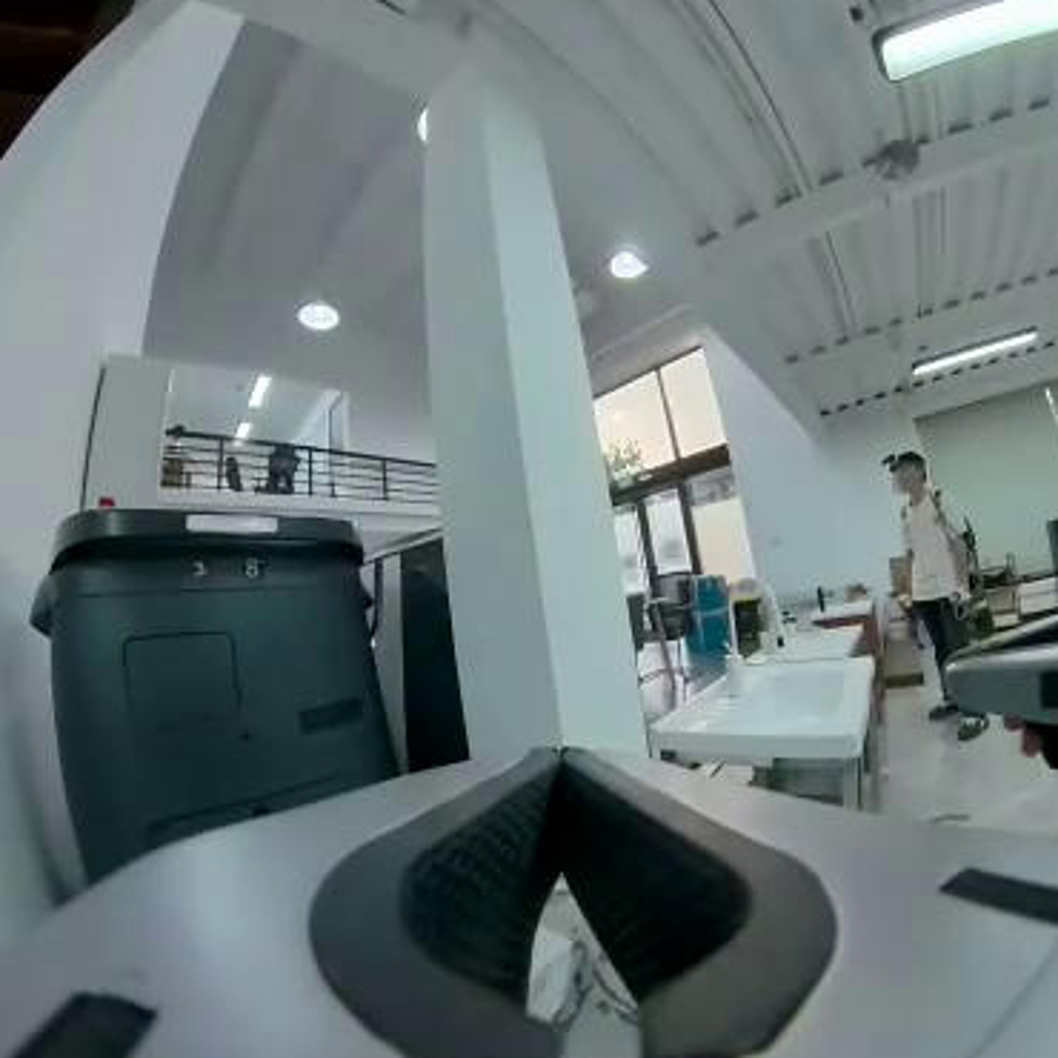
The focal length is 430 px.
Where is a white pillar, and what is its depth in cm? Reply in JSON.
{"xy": [524, 496], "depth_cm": 62.7}
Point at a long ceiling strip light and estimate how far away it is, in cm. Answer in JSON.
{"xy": [930, 364], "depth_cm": 283.0}
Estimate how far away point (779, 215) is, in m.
1.751
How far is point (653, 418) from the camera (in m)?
5.997
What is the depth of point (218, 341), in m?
4.096
